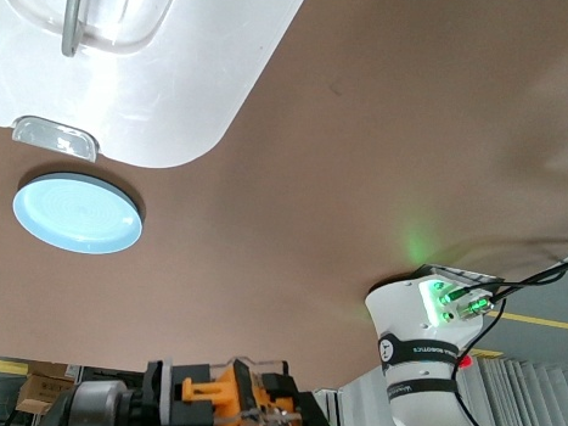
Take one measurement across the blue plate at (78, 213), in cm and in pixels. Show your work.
Physical size ~ 18.6 cm
Opposite edges: (13, 200), (141, 225)
Apparent size = sqrt((141 - 13)**2 + (225 - 200)**2) = 130 px
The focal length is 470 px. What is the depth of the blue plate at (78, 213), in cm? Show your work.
Distance from the camera = focal length * physical size / apparent size = 470 * 18.6 / 130 = 67.2 cm
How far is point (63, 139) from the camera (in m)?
0.364
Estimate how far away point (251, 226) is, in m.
0.735
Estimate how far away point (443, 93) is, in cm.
50.9
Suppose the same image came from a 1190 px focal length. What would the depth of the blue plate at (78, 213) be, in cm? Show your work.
Distance from the camera = focal length * physical size / apparent size = 1190 * 18.6 / 130 = 170.3 cm
